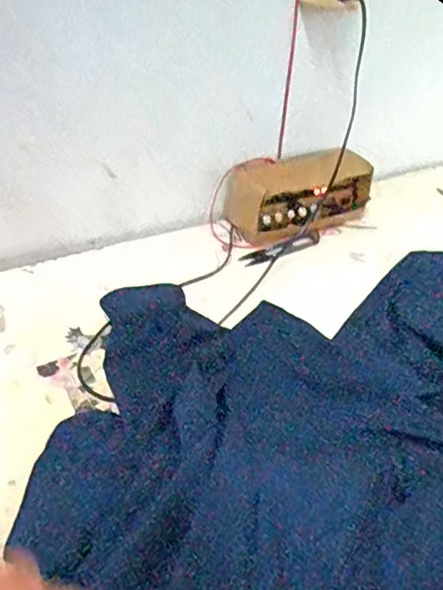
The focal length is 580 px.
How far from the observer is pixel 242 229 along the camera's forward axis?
0.71m

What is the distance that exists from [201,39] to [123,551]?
1.662ft

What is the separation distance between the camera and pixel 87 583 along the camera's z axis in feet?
1.18

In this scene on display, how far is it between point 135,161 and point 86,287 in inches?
6.49

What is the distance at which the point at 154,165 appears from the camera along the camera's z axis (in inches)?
27.37

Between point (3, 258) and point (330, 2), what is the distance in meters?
0.47

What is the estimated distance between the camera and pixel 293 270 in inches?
26.65

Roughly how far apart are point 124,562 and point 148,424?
0.11 meters

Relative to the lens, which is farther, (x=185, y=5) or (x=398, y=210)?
(x=398, y=210)

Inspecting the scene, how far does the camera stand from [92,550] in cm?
37.4

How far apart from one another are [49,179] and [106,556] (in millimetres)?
402

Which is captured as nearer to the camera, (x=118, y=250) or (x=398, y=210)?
(x=118, y=250)

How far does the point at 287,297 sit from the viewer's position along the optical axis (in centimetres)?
64.2

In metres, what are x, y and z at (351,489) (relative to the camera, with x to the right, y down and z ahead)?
(0.093, 0.139, 0.418)

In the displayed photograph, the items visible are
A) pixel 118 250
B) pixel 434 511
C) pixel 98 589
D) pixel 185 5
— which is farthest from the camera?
pixel 118 250

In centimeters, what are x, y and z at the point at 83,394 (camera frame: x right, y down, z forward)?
(-12.5, 9.0, 52.8)

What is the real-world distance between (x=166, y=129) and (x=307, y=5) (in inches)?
8.49

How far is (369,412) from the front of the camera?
470 millimetres

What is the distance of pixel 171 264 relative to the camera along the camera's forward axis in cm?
67.6

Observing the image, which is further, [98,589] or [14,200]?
[14,200]

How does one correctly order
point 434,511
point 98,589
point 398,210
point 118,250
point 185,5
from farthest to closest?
point 398,210, point 118,250, point 185,5, point 434,511, point 98,589

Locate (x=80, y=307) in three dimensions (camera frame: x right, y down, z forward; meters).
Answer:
(-0.149, 0.013, 0.609)

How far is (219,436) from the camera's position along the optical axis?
44.5 cm
